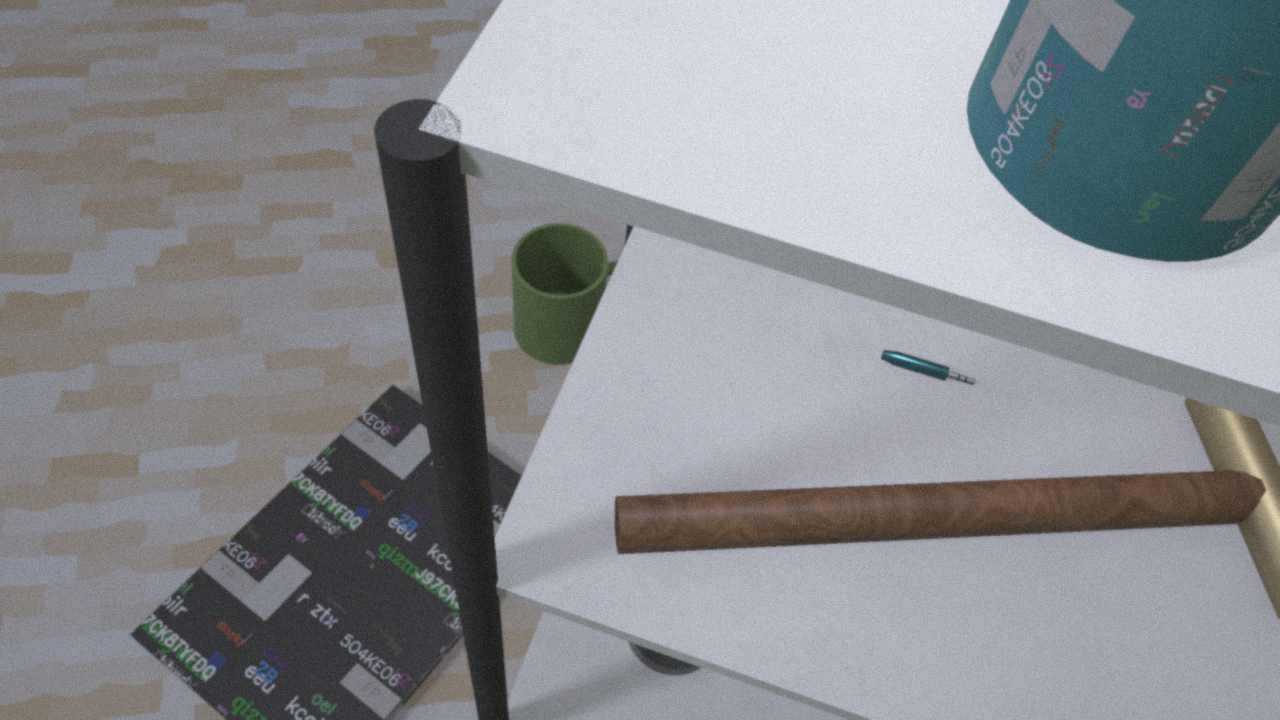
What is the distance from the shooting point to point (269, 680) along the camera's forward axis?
2.158ft

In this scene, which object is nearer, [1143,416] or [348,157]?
[1143,416]

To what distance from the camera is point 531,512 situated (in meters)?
0.46

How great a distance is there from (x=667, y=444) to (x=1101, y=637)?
0.683ft

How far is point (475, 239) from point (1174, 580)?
1.989 ft

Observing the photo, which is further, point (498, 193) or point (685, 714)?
point (498, 193)

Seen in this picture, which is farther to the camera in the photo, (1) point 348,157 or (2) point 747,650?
(1) point 348,157

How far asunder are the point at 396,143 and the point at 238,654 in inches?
21.48

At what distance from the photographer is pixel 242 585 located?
0.69 m

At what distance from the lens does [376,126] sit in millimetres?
221

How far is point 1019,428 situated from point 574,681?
1.111 feet

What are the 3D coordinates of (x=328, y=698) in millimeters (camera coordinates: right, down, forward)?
(-198, 215, 655)

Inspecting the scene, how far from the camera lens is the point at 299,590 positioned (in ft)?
2.27

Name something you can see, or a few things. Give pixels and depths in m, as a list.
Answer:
- book (327, 584): 0.695 m
- plug (923, 366): 0.513 m

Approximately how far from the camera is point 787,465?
483mm

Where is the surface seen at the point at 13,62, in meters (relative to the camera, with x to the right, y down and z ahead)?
(-0.583, -0.277, 0.958)

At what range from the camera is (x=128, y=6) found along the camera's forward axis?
101.3cm

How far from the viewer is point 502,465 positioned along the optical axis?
2.479 ft
